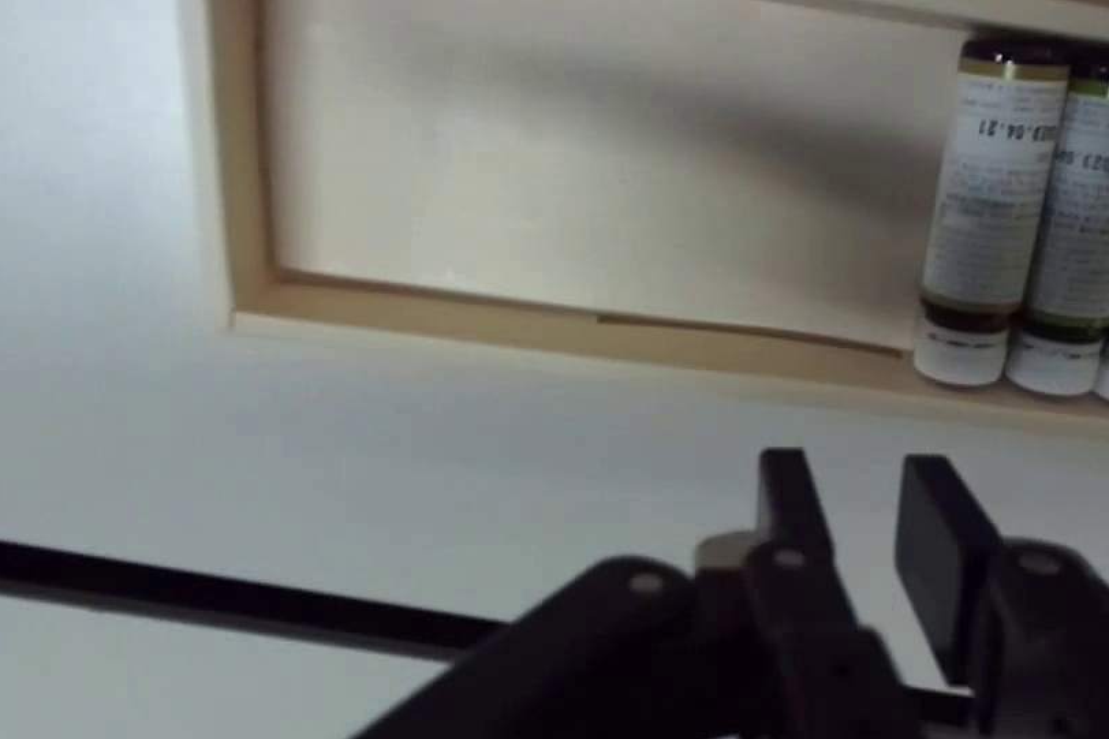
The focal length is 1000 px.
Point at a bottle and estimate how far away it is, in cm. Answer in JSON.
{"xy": [1009, 70], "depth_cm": 21.3}
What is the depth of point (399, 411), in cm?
26.9
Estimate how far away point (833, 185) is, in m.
0.245
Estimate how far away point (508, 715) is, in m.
0.096
